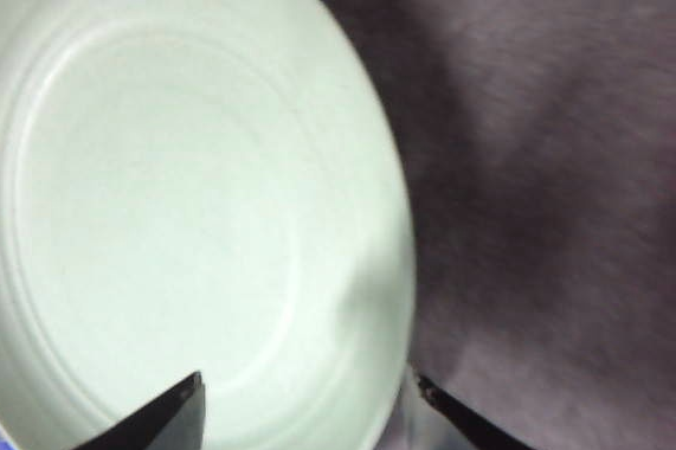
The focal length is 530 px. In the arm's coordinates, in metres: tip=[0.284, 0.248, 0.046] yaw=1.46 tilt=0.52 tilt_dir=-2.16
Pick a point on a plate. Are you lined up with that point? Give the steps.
Plate: at (163, 188)
Where the gripper would land: (347, 359)
Offset right in the image ≈ -0.072 m
Offset up in the image ≈ 0.050 m
Image right, in the arm's axes = (cos(yaw), sin(yaw)) = (cos(1.46), sin(1.46)) = (0.111, 0.994)
Image up, in the arm's axes = (-sin(yaw), cos(yaw)) = (-0.994, 0.111)
Move = offset right × image right + offset up × image up = -0.072 × (0.111, 0.994) + 0.050 × (-0.994, 0.111) = (-0.058, -0.066) m
New position = tip + move = (0.284, 0.248) + (-0.058, -0.066) = (0.226, 0.182) m
Distance to move = √((-0.058)² + (-0.066)²) = 0.088 m
Lined up (within 0.02 m)? 0.088 ≥ 0.02, so no
